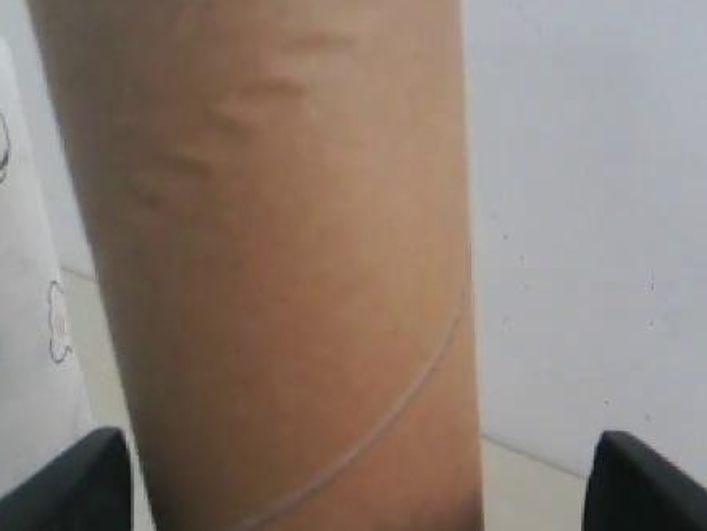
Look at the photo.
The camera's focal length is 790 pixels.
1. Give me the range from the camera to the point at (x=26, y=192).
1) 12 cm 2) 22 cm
2
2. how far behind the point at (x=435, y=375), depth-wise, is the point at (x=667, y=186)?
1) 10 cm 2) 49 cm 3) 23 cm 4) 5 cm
3
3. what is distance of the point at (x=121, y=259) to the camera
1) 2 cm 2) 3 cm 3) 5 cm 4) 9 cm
4
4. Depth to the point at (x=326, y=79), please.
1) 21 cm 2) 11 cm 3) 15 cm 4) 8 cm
4
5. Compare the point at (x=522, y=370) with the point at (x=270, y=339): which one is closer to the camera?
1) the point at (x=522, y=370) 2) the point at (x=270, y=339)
2
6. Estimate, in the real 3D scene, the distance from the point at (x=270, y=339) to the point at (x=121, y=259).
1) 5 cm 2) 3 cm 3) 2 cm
3
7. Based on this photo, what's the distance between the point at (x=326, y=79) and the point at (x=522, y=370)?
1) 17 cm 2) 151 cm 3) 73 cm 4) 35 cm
4
